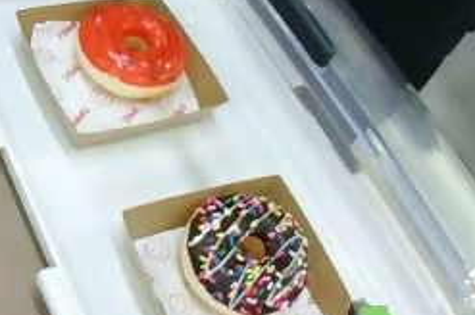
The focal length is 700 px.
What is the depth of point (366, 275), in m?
0.537
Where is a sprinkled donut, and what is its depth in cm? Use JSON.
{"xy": [247, 248], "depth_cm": 47.4}
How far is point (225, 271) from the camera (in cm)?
46.1
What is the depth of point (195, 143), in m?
0.561
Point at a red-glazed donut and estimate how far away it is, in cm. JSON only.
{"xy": [131, 50], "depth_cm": 56.9}
